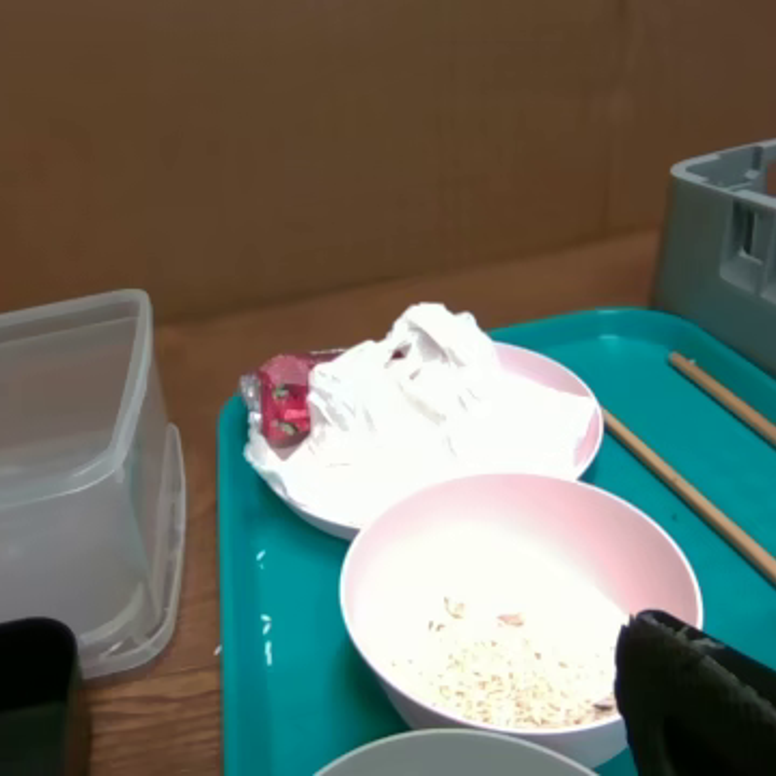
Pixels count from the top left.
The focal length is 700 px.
> how far the bowl at (445,542) from gripper fingers
About 20.7 centimetres
